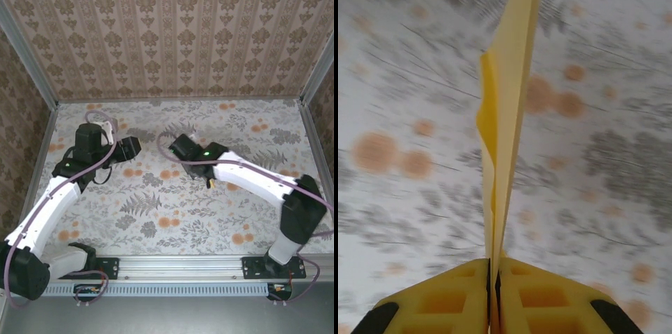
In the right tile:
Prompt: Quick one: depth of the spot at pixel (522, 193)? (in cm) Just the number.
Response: 27.7

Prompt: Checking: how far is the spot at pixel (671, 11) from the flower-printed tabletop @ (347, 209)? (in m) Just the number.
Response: 0.432

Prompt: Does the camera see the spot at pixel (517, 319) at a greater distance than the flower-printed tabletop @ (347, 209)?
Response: no

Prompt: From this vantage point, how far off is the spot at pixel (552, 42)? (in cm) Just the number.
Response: 31.4

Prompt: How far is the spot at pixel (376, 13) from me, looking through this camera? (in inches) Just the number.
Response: 11.5

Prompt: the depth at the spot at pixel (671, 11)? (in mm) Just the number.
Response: 345

